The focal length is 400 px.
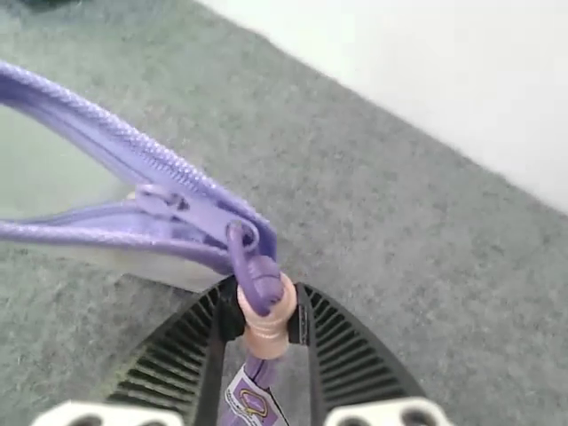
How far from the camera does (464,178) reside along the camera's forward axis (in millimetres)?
397

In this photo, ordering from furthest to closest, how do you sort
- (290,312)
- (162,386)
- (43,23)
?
(43,23) > (290,312) > (162,386)

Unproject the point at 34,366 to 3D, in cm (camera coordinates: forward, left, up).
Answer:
(24.1, 15.6, -9.3)

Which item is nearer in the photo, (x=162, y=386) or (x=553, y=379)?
(x=162, y=386)

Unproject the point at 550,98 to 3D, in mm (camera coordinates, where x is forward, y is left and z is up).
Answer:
(354, -228, 102)

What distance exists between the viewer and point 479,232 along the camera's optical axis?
1.197ft

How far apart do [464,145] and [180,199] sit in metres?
0.38

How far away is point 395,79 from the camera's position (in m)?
0.43

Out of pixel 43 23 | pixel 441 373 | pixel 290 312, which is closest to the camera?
pixel 290 312

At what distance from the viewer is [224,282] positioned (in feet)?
0.41

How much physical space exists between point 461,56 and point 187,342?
378 mm

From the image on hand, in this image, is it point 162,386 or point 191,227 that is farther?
point 191,227

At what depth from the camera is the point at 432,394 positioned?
28.0cm

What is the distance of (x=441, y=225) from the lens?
0.36 m

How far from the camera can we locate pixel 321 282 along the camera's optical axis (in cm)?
30.8

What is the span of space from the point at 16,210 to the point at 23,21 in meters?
0.21

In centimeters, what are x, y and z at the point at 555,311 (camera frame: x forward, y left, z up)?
(33.6, -22.0, -8.2)

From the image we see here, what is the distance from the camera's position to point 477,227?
368 mm

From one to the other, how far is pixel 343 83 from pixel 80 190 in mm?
281

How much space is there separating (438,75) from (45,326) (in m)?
0.39

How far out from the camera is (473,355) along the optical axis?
30.2 cm

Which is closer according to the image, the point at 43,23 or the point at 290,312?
the point at 290,312

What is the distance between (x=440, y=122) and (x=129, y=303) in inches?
13.76
